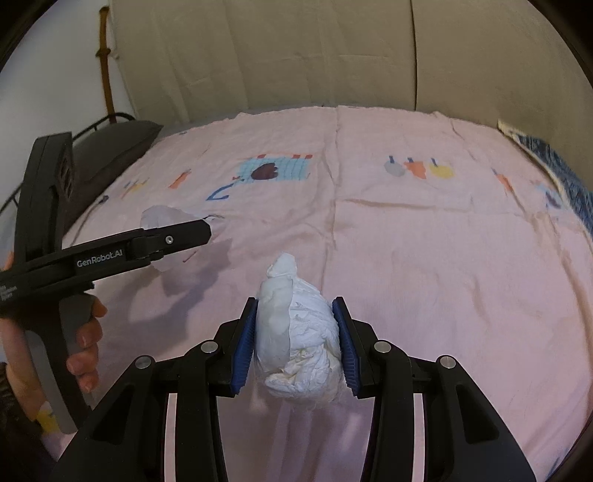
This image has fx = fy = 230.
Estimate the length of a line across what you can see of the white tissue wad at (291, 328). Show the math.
Real size ≈ 3.6 cm
Opposite edges: (255, 333), (337, 324)
Size in the image = sqrt((337 - 255)^2 + (333 - 324)^2) = 82 px
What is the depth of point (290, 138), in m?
0.421
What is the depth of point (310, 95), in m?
0.626
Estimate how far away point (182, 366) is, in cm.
6.2
